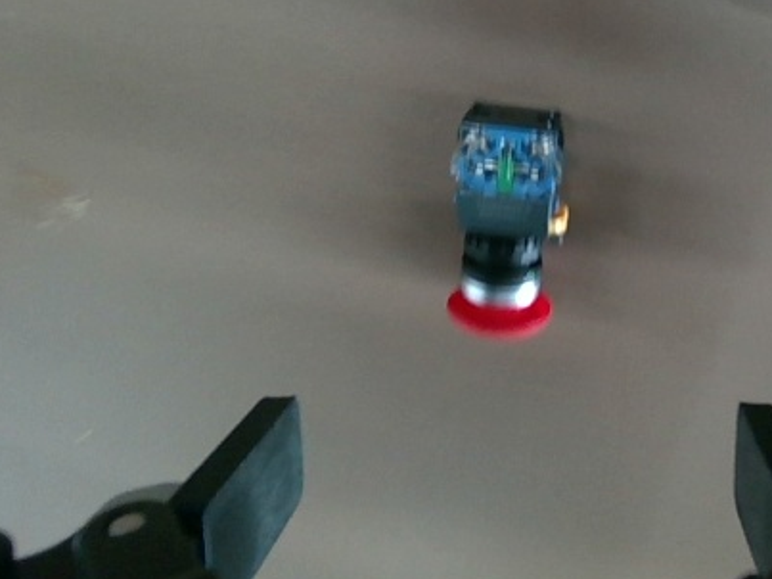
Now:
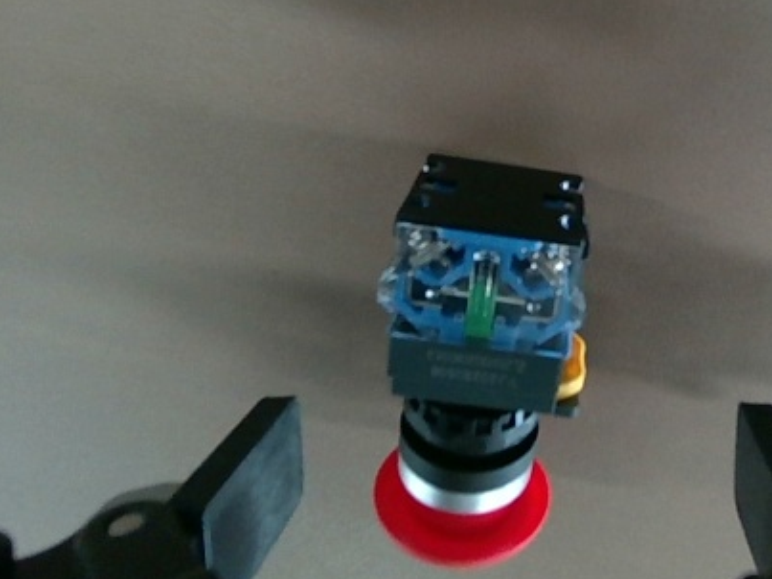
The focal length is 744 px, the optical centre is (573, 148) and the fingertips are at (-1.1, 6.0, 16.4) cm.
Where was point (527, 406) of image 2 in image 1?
[533, 235]
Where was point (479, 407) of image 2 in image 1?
[506, 236]
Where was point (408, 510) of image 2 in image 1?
[469, 310]
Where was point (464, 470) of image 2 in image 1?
[500, 277]
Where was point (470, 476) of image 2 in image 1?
[503, 283]
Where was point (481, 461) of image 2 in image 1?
[508, 270]
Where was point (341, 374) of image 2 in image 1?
[427, 252]
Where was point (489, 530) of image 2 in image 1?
[517, 319]
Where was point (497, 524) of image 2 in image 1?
[521, 316]
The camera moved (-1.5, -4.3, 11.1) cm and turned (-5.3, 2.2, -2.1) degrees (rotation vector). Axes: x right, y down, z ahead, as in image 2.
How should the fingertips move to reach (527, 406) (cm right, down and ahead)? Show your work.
Match in image 1: (533, 235)
Lens distortion: small
Corrected for the turn = (533, 235) rotated by (5.3, -2.2, 2.1) degrees = (503, 164)
Parallax in y = 164 − 406 = -242 px
Pixels from centre = 164 − 148 = 16 px
Depth = (focal length × move down − pixels from centre × move ahead) ÷ parallax = (744 × (-4.3) − 16 × 11.1) ÷ (-242) = (-3199.2 − 177.6) ÷ (-242) = -3376.8 ÷ (-242) = 14.0 cm
Right of the camera = (x − centre x) × depth ÷ focal length = (527 − 573) × 14.0 ÷ 744 = -0.9 cm
Down from the camera = (y − centre y) × depth ÷ focal length = (406 − 148) × 14.0 ÷ 744 = 4.9 cm
Offset = (right, down, depth) − fingertips = (-0.9, 4.9, 14.0) − (-1.1, 6.0, 16.4) = (0.2, -1.1, -2.4) cm
Is that point where the fingertips would close? maybe
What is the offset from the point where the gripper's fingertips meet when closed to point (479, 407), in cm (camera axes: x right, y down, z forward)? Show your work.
Match in image 1: (506, 236)
Lens distortion: small
Corrected for the turn = (506, 236) rotated by (5.3, -2.2, 2.1) degrees = (476, 164)
Parallax in y = 164 − 407 = -243 px
Pixels from centre = 164 − 148 = 16 px
Depth = (focal length × move down − pixels from centre × move ahead) ÷ parallax = (744 × (-4.3) − 16 × 11.1) ÷ (-243) = (-3199.2 − 177.6) ÷ (-243) = -3376.8 ÷ (-243) = 13.9 cm
Right of the camera = (x − centre x) × depth ÷ focal length = (479 − 573) × 13.9 ÷ 744 = -1.8 cm
Down from the camera = (y − centre y) × depth ÷ focal length = (407 − 148) × 13.9 ÷ 744 = 4.8 cm
Offset = (right, down, depth) − fingertips = (-1.8, 4.8, 13.9) − (-1.1, 6.0, 16.4) = (-0.7, -1.2, -2.5) cm
Is that point where the fingertips would close? maybe
